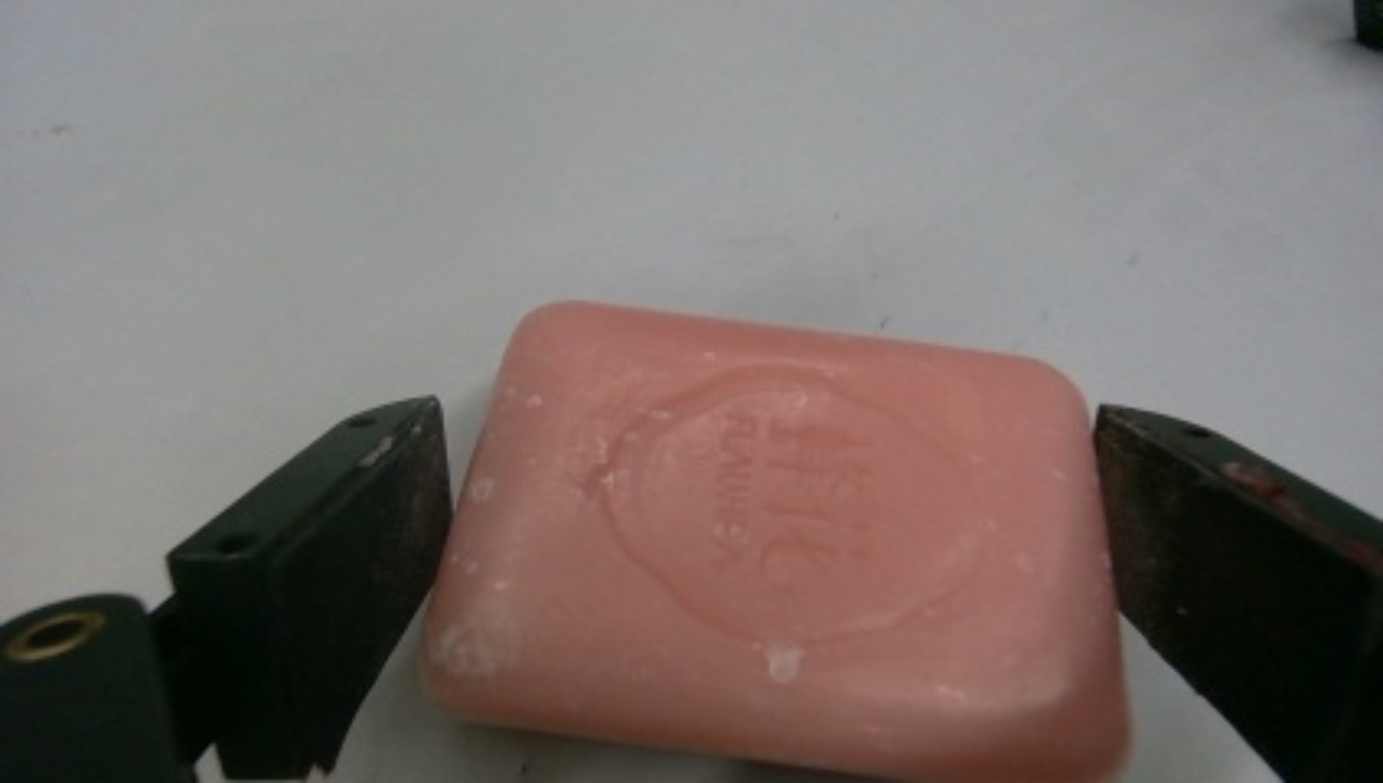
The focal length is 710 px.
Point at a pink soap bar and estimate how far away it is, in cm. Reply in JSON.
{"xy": [774, 566], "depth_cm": 7.2}
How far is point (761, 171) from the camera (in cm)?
14.4
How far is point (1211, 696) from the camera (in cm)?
7.2
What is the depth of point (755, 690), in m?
0.067
